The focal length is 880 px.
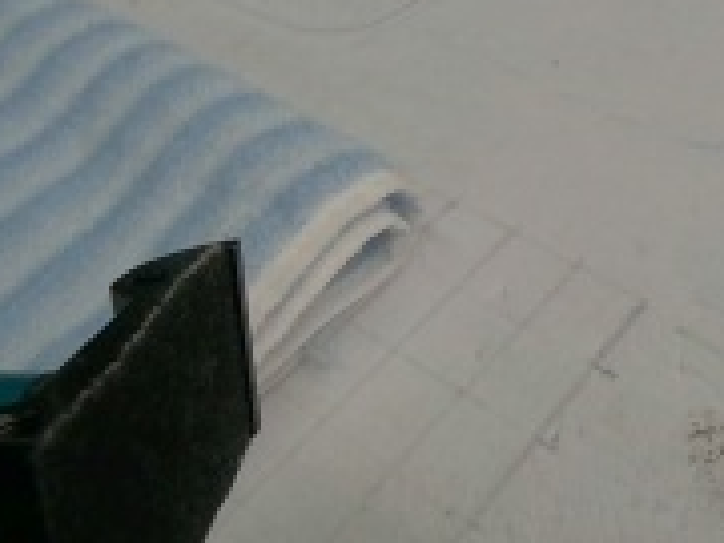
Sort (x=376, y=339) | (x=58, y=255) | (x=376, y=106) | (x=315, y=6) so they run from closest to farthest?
(x=376, y=339)
(x=58, y=255)
(x=376, y=106)
(x=315, y=6)

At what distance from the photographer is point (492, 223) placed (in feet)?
0.748

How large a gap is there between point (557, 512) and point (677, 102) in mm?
145

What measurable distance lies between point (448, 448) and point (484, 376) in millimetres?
20

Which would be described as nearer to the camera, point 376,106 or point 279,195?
point 279,195

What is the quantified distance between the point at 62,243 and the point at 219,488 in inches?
5.88

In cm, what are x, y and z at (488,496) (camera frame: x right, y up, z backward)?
(2.6, -4.5, -17.5)

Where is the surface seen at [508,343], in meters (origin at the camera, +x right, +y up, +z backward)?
(0.034, -0.017, -0.201)

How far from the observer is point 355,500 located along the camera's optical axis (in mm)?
178

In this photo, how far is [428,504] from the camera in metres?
0.175

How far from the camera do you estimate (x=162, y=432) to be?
0.086 metres

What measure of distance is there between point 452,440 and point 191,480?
0.101 m

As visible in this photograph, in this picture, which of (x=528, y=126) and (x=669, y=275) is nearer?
(x=669, y=275)

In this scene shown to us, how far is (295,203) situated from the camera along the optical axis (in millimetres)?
208

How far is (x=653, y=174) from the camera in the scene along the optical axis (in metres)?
0.237

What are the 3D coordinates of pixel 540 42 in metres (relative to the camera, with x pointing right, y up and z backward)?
(0.060, 0.076, -0.284)

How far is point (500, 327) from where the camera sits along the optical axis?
204mm

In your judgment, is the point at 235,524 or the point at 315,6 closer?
the point at 235,524

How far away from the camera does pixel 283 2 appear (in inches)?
12.12

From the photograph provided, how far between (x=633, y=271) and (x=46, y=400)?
0.549 ft

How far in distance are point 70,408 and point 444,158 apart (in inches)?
7.29

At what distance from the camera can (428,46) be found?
0.286 metres

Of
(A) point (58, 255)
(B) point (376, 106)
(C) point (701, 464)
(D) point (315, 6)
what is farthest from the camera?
(D) point (315, 6)
